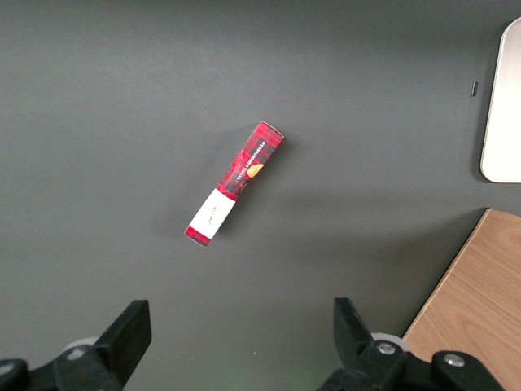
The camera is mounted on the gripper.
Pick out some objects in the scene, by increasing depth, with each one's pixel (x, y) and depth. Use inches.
red snack bar: [264, 139]; 18.2 in
wooden board: [475, 309]; 20.2 in

